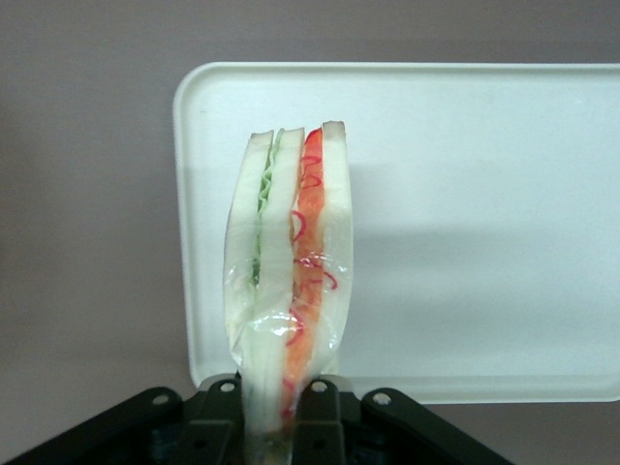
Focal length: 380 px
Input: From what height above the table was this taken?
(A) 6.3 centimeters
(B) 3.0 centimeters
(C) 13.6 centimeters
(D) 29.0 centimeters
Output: (D)
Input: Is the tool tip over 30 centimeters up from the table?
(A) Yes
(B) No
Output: (B)
